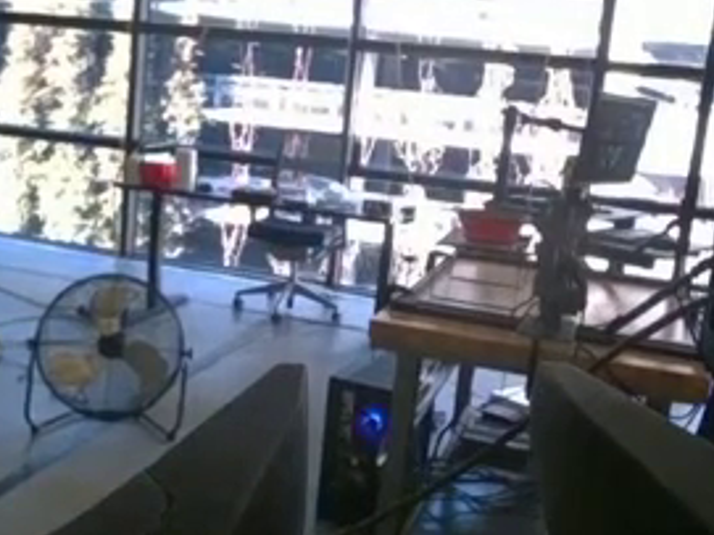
<question>How far away does point [678, 249] sit from the point where this was shot? In metres, please. Number only.</question>
<answer>2.91</answer>
<question>How far away does point [77, 254] sit from the point where this was shot? In metres, please. Number only.</question>
<answer>5.15</answer>
<question>How far away does point [309, 32] sit from the point where this was shot? In metres, please. Number only.</question>
<answer>4.71</answer>
<question>How far away does point [43, 22] sit from the point where this was shot? In metres, please. Number only.</question>
<answer>5.06</answer>
<question>How far away does point [82, 188] sit from the point where this was shot? In metres, please. Number only.</question>
<answer>5.12</answer>
<question>How far away does point [499, 483] sit from the point where this was shot? In metres, please. Number only.</question>
<answer>2.87</answer>
<question>I'd like the distance from the camera to point [520, 275]. In metres, please. Number only.</question>
<answer>2.56</answer>
